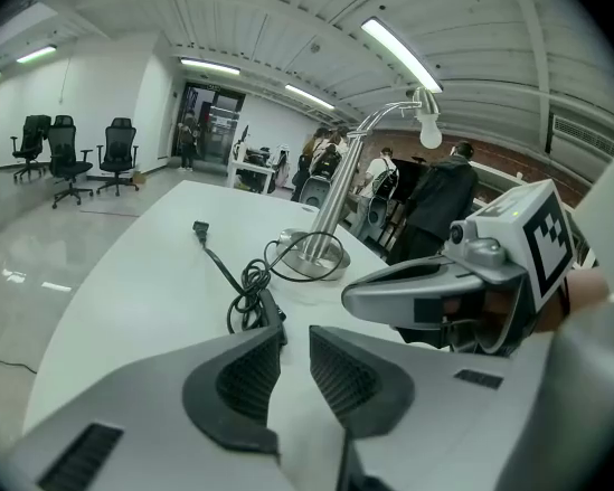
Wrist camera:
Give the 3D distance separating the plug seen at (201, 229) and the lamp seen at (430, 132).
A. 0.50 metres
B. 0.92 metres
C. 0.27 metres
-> A.
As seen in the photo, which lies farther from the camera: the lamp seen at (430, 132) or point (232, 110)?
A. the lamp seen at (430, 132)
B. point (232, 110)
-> B.
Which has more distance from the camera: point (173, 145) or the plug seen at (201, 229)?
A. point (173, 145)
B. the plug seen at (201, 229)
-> A.
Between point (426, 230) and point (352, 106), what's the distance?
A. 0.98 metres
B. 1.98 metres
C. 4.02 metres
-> C.
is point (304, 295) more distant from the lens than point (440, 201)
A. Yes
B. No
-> B.
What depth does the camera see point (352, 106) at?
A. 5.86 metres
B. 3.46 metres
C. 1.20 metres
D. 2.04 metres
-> B.
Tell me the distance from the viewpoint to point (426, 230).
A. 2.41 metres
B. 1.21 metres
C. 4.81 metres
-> B.
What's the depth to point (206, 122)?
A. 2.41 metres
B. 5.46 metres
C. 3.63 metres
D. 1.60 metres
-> C.
